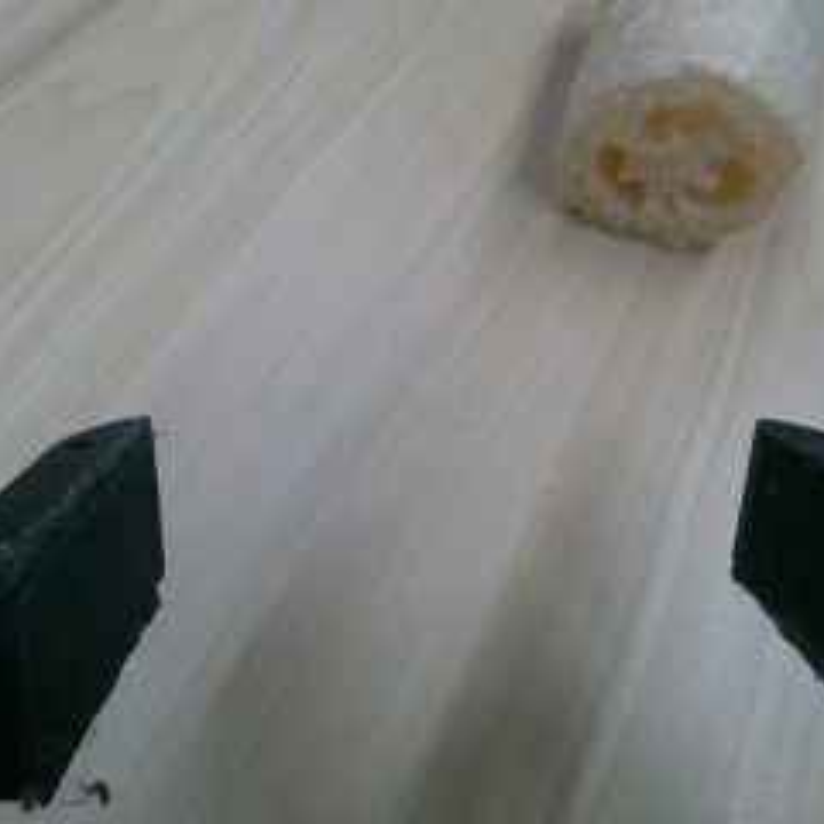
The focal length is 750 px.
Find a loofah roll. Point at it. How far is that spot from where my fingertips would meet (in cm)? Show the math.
Where the fingertips would meet: at (448, 461), depth ≈ 11.4 cm
Loofah roll: at (691, 115), depth ≈ 13.7 cm
Forward = object depth − fingertip depth = 13.7 − 11.4 = 2.3 cm
Right of the fingertips ≈ 4.7 cm
Down from the fingertips ≈ -6.3 cm
Total distance = √(forward² + right² + down²) = √(2.3² + 4.7² + (-6.3)²) = 8.2 cm
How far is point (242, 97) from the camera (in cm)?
19.1
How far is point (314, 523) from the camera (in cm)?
13.8
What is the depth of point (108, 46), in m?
0.199
